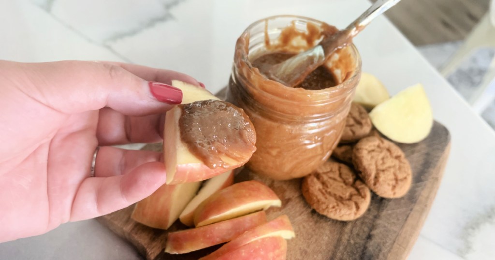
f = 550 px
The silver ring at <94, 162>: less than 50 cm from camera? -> Yes
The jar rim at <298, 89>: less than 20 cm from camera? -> No
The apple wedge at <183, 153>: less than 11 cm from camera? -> No
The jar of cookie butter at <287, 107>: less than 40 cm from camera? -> Yes
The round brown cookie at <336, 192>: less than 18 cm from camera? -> No
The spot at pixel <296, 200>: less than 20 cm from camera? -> No
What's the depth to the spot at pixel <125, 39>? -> 43.9 cm
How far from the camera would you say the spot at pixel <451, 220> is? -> 36.3 cm
